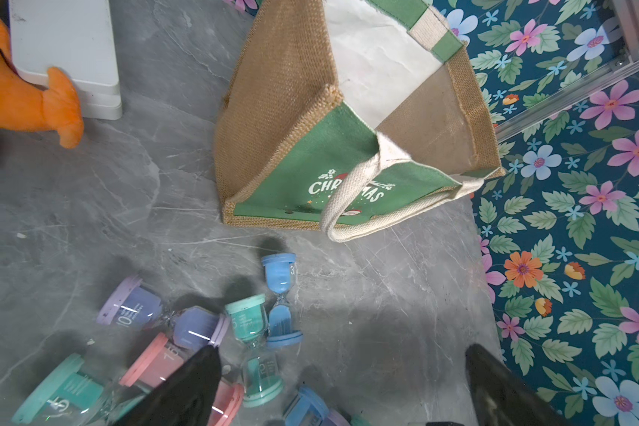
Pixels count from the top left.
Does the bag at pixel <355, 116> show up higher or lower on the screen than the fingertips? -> higher
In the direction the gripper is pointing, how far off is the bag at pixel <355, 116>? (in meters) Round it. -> 0.10
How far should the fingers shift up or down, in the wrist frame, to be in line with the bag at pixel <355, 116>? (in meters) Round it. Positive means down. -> -0.07
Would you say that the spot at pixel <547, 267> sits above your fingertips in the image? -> yes
